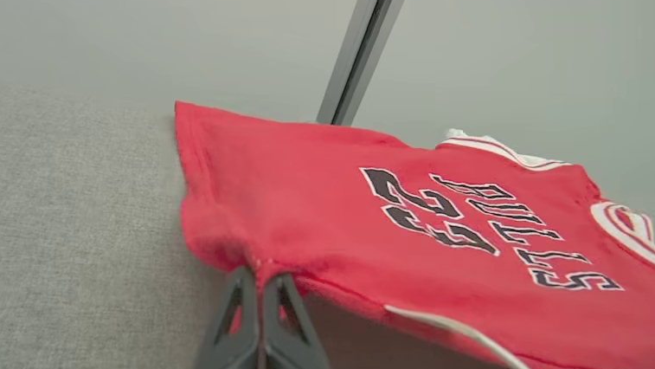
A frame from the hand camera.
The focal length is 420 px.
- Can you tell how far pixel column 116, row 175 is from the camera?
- Its depth is about 0.251 metres.
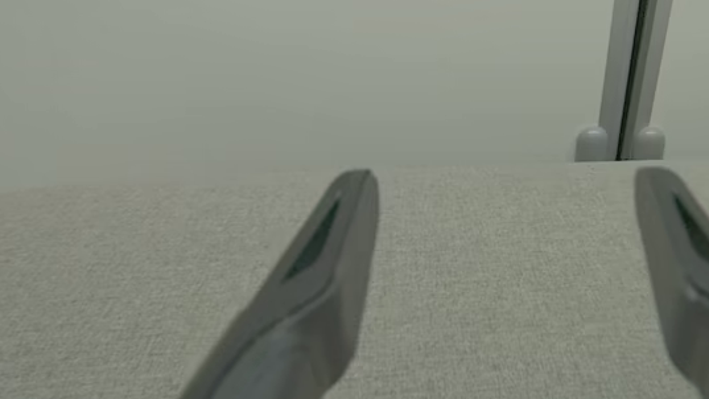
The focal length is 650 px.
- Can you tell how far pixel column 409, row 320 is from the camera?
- Its depth is about 0.309 metres.
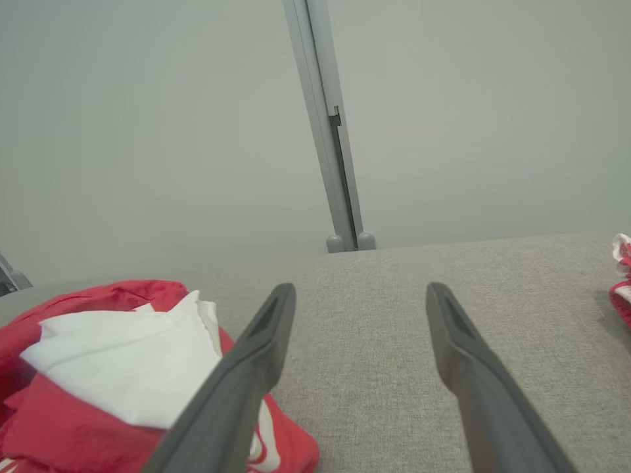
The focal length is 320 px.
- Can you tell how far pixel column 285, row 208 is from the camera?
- Its depth is about 0.747 metres.
